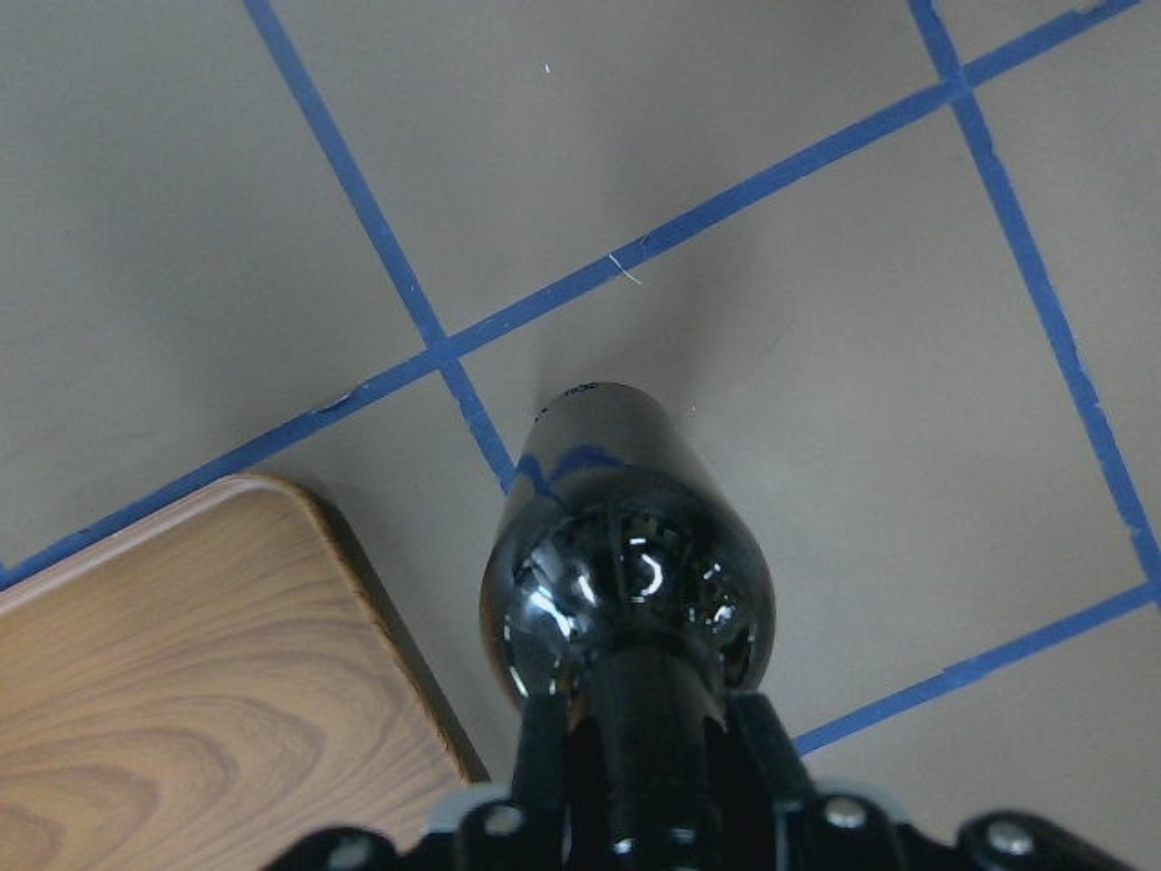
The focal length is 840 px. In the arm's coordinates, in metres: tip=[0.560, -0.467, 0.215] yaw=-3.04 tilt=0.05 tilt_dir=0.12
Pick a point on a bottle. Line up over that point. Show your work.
Bottle: pixel (628, 579)
Where the gripper would land: (637, 507)
Gap right in the image ≈ -0.002 m
Gap up in the image ≈ 0.025 m, ignoring height (the point only appears below the landing spot because of the viewpoint)
Image right, in the arm's axes = (cos(yaw), sin(yaw)) = (cos(-3.04), sin(-3.04)) = (-0.995, -0.101)
Image up, in the arm's axes = (-sin(yaw), cos(yaw)) = (0.101, -0.995)
Move = gap right × image right + gap up × image up = -0.002 × (-0.995, -0.101) + 0.025 × (0.101, -0.995) = (0.005, -0.025) m
New position = tip + move = (0.560, -0.467) + (0.005, -0.025) = (0.565, -0.492) m
Length of the move = √(0.005² + (-0.025)²) = 0.025 m
Lined up before the move (within 0.02 m)? 0.025 ≥ 0.02, so no
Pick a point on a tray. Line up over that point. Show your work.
Tray: pixel (180, 672)
Where the gripper would land: (637, 507)
Gap right in the image ≈ -0.220 m
Gap up in the image ≈ -0.078 m
Image right, in the arm's axes = (cos(yaw), sin(yaw)) = (cos(-3.04), sin(-3.04)) = (-0.995, -0.101)
Image up, in the arm's axes = (-sin(yaw), cos(yaw)) = (0.101, -0.995)
Move = gap right × image right + gap up × image up = -0.220 × (-0.995, -0.101) + (-0.078) × (0.101, -0.995) = (0.211, 0.100) m
New position = tip + move = (0.560, -0.467) + (0.211, 0.100) = (0.771, -0.367) m
Length of the move = √(0.211² + 0.100²) = 0.233 m
Lined up before the move (within 0.02 m)? 0.233 ≥ 0.02, so no
